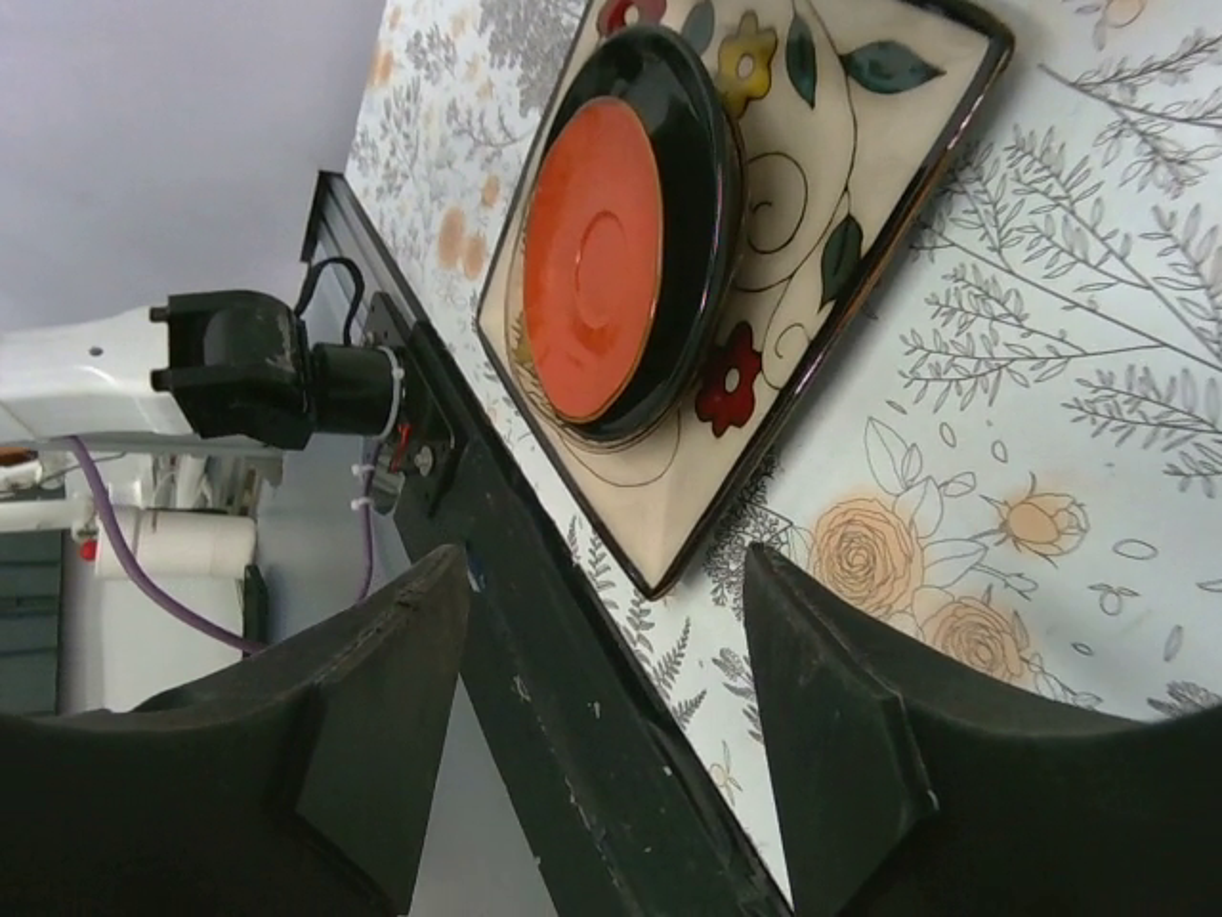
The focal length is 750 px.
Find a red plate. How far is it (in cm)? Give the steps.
Position in the image: (592, 258)
Opposite edges: (592, 100), (592, 419)
Apparent size = 419 - 100 = 319 px
Real size ≈ 12.0 cm
Distance from the camera = focal length × real size / apparent size = 750 × 12.0 / 319 = 28.2 cm
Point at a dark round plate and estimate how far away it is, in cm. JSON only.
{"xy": [646, 67], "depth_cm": 25.4}
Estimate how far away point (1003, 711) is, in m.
0.070
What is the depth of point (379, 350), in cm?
51.8
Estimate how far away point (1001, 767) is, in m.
0.050
